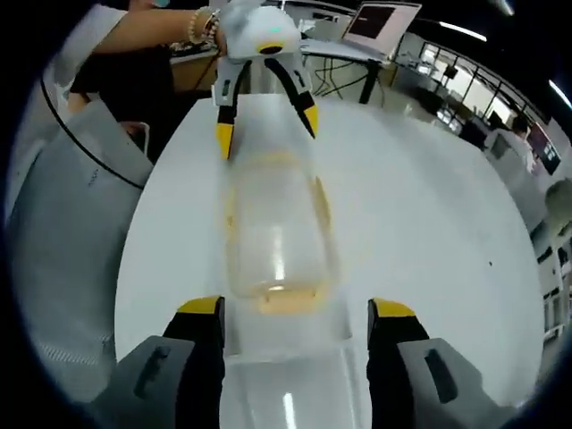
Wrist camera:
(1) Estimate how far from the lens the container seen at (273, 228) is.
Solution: 20.7 centimetres.
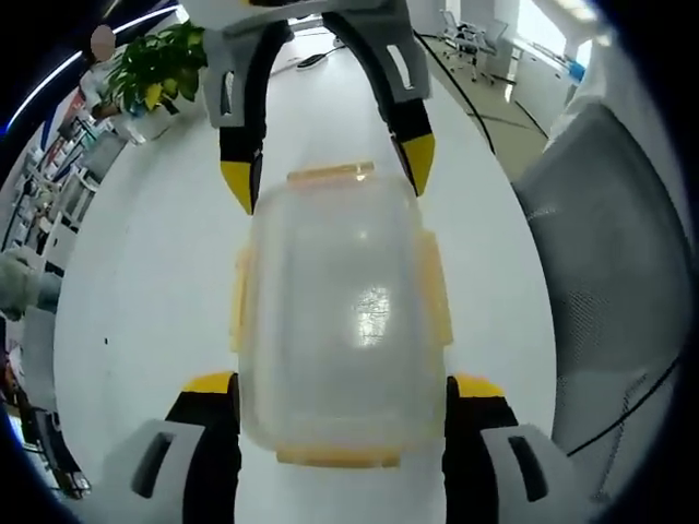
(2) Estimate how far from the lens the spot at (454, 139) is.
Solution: 25.4 centimetres.
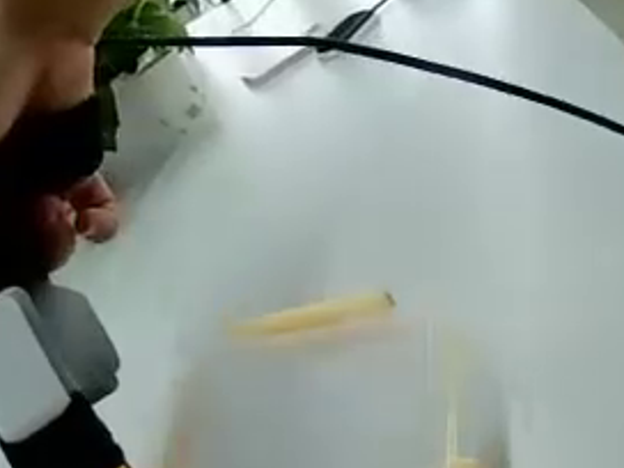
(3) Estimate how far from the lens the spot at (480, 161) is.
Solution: 30.8 centimetres.
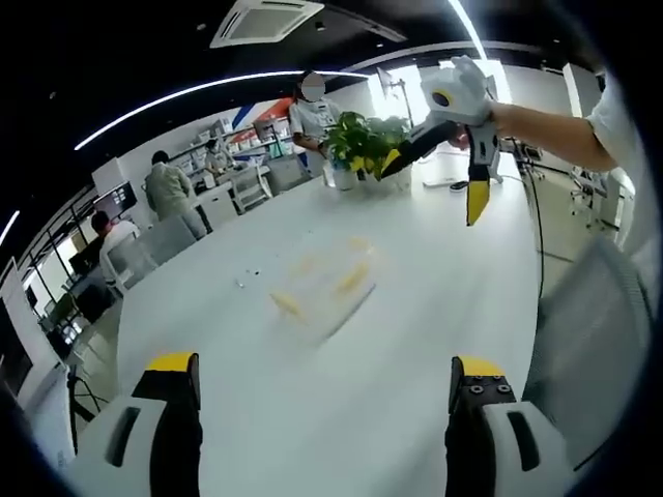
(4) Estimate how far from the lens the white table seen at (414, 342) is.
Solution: 27.5 centimetres.
